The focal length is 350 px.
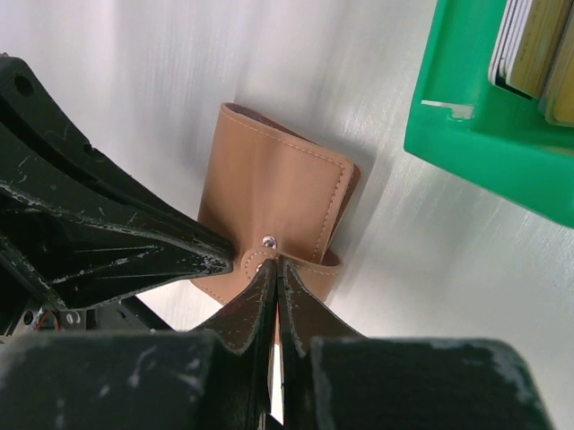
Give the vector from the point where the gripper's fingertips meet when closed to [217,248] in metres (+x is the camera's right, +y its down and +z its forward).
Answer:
(-0.030, -0.005, 0.021)

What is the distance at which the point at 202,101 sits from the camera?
19.7 cm

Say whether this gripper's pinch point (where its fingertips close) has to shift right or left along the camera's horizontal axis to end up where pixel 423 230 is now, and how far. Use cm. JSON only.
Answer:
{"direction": "right", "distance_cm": 6.0}

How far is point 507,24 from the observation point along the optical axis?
0.070 m

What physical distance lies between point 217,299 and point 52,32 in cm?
24.8

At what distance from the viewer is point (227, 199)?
17.3 centimetres

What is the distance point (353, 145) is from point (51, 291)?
147mm

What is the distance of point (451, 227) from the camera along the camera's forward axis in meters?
0.137

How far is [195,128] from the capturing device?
20.4 centimetres

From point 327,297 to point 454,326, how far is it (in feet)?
0.193

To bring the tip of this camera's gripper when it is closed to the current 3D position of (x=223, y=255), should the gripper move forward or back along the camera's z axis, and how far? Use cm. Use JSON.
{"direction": "forward", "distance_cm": 2.3}

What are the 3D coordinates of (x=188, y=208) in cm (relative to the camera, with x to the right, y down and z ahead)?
(-6.2, -0.6, 22.2)

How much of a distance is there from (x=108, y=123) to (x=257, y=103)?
0.452ft

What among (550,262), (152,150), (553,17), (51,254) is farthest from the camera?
(152,150)

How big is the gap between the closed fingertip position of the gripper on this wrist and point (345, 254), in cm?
3.6

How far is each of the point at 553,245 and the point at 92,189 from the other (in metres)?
0.175

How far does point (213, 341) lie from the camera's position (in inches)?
1.32

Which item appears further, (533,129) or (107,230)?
(107,230)

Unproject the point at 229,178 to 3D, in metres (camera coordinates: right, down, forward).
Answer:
(-0.027, -0.019, 0.168)

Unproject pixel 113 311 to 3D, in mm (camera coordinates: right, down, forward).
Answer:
(-150, 81, 301)

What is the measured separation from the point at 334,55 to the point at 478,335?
0.130m

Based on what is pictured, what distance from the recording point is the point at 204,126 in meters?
0.200

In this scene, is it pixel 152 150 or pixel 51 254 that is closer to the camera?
pixel 51 254

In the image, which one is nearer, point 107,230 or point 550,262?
point 550,262

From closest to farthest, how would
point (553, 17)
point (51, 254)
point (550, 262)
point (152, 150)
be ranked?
point (553, 17)
point (550, 262)
point (51, 254)
point (152, 150)

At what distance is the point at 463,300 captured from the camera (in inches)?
5.51

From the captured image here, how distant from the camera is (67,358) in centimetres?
3.2
